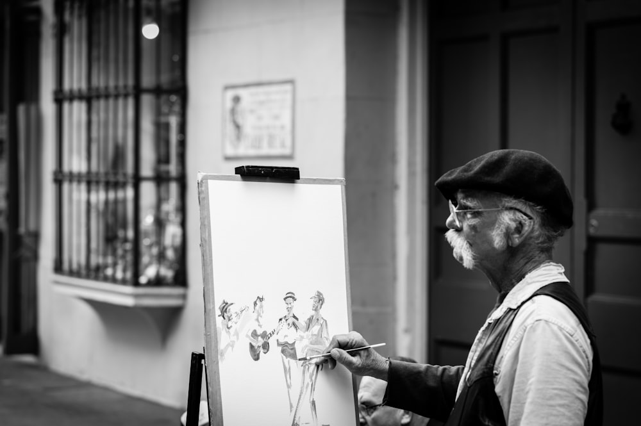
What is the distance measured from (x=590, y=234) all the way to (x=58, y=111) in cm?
427

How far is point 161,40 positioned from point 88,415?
8.75 feet

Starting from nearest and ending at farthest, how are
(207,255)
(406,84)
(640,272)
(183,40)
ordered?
1. (207,255)
2. (640,272)
3. (406,84)
4. (183,40)

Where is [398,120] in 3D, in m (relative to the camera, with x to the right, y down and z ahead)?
(0.46, -0.55, 5.14)

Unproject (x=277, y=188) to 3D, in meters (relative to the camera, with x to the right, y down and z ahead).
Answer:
(-0.14, -0.08, 2.76)

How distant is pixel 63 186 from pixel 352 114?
9.65 feet

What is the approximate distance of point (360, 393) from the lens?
3.07m

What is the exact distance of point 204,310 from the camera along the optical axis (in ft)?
8.39

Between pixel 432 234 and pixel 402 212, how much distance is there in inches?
8.7

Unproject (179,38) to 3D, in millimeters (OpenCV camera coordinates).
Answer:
(-995, -1232, 6074)

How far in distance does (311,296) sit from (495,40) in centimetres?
261

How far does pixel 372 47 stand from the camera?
508 centimetres

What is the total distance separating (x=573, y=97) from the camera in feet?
14.8

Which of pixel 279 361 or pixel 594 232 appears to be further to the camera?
pixel 594 232

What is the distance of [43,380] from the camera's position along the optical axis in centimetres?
695

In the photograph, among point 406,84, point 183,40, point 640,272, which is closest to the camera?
point 640,272

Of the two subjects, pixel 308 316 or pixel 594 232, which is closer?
pixel 308 316

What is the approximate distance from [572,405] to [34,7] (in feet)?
21.6

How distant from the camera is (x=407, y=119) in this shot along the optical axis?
5.10 meters

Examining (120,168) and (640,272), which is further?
(120,168)

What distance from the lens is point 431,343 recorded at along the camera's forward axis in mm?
5176

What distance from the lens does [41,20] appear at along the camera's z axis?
748 cm

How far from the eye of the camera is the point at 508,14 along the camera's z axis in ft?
15.6
